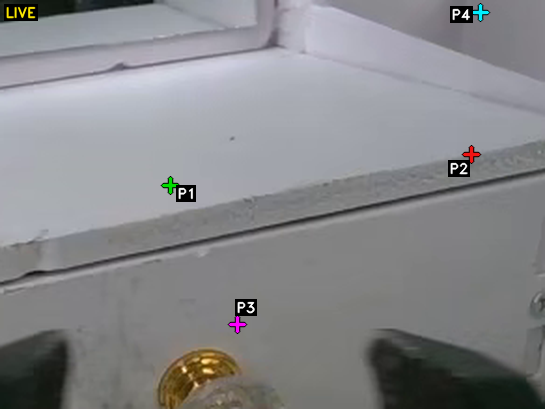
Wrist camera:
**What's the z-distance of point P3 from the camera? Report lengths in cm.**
Around 11.5 centimetres

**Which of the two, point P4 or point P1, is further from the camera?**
Point P4

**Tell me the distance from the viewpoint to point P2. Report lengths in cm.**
Around 12.6 centimetres

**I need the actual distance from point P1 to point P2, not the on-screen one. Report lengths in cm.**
Around 4.8 centimetres

